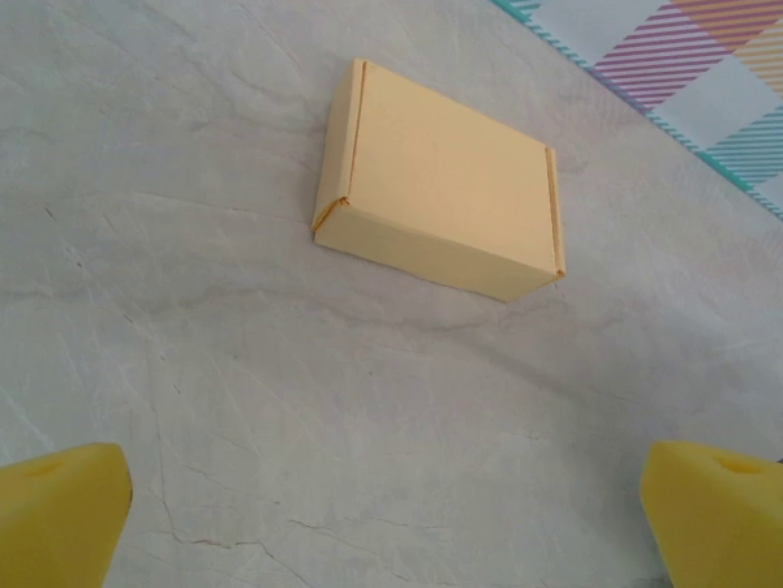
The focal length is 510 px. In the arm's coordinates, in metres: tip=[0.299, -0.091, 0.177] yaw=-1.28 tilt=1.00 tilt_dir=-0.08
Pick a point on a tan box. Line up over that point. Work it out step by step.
Tan box: pixel (435, 191)
Where the gripper would land: (200, 501)
Gap right in the image ≈ 0.097 m
Gap up in the image ≈ 0.162 m
Image right, in the arm's axes = (cos(yaw), sin(yaw)) = (cos(-1.28), sin(-1.28)) = (0.287, -0.958)
Image up, in the arm's axes = (-sin(yaw), cos(yaw)) = (0.958, 0.287)
Move = gap right · image right + gap up · image up = 0.097 · (0.287, -0.958) + 0.162 · (0.958, 0.287) = (0.183, -0.046) m
New position = tip + move = (0.299, -0.091) + (0.183, -0.046) = (0.482, -0.137) m
Distance to move = √(0.183² + (-0.046)²) = 0.189 m
Already lined up (within 0.02 m)? 0.189 ≥ 0.02, so no
